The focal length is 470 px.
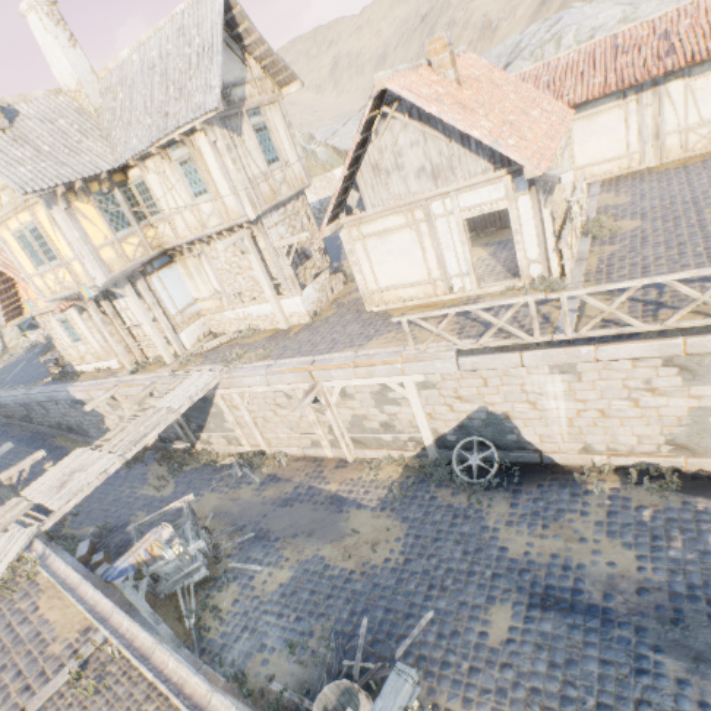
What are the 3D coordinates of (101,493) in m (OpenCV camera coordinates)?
(-10.44, 5.70, 18.18)

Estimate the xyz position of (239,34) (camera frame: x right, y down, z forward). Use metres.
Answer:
(-3.72, -10.00, 15.58)

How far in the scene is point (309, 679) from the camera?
8724 mm

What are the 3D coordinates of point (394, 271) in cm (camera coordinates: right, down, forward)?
(115, -252, 1488)

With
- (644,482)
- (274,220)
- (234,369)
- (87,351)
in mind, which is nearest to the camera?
(644,482)

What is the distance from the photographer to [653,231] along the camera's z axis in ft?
44.9

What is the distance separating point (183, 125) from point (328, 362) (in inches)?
323

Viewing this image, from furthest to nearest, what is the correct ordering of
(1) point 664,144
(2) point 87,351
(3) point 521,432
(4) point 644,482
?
(2) point 87,351 > (1) point 664,144 > (3) point 521,432 > (4) point 644,482

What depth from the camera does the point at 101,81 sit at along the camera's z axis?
17.3 m

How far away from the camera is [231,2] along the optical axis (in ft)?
48.2

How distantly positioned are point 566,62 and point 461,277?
1224cm

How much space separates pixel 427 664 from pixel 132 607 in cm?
795

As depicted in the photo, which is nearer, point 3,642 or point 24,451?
point 3,642

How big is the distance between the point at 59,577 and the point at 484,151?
44.3 ft

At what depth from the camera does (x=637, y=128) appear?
1847cm

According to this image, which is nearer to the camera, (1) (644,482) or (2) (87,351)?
(1) (644,482)

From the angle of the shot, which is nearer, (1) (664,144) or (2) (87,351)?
(1) (664,144)

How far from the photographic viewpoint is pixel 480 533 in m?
10.6

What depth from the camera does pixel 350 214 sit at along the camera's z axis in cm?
1438

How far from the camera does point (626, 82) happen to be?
56.5 feet

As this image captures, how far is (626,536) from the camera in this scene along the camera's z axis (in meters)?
9.40

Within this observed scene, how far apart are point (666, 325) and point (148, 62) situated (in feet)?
54.8

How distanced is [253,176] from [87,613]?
13.0 metres
